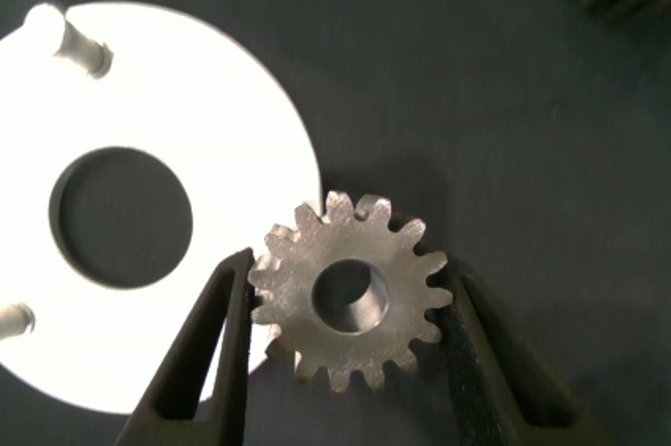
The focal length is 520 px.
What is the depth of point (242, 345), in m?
0.10
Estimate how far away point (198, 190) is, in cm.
17.3
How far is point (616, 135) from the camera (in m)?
0.17
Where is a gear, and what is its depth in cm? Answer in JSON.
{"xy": [339, 331], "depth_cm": 10.6}
